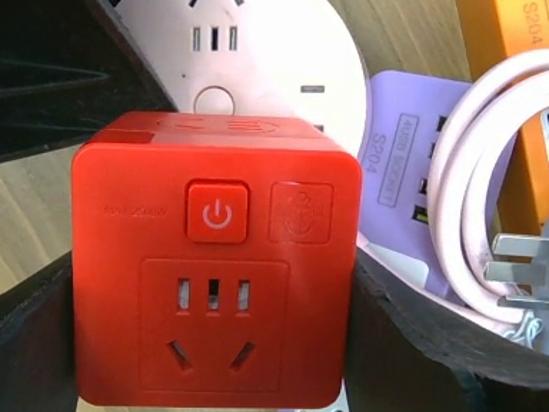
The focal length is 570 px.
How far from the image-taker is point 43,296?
108 millimetres

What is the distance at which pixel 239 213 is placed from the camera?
113 mm

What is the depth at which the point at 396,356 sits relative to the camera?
0.089m

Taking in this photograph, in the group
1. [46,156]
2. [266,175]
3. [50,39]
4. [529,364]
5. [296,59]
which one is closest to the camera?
[529,364]

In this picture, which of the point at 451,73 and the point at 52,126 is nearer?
the point at 52,126

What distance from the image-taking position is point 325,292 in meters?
0.118

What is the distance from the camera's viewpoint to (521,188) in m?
0.217

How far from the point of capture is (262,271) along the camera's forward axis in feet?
0.380

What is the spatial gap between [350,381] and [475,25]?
0.152 meters

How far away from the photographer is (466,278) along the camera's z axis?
180 millimetres

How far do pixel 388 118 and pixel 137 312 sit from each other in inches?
4.89

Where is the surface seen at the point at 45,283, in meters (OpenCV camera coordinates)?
(-0.047, 0.016, 0.114)

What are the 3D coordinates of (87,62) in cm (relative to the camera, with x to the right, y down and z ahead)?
(-5.0, -3.8, 14.7)

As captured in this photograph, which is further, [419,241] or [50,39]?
[419,241]

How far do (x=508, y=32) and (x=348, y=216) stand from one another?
12.1 centimetres

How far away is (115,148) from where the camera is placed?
10.9 centimetres

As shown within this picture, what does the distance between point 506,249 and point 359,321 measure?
0.079 m

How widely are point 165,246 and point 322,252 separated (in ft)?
0.105

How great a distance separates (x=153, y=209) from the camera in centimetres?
11.2

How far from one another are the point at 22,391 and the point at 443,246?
127 mm

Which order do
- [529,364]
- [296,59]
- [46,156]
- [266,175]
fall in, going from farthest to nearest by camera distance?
1. [46,156]
2. [296,59]
3. [266,175]
4. [529,364]

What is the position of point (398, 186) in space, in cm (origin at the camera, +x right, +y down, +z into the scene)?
(4.3, -0.7, 20.2)

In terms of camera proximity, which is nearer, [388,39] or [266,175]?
[266,175]
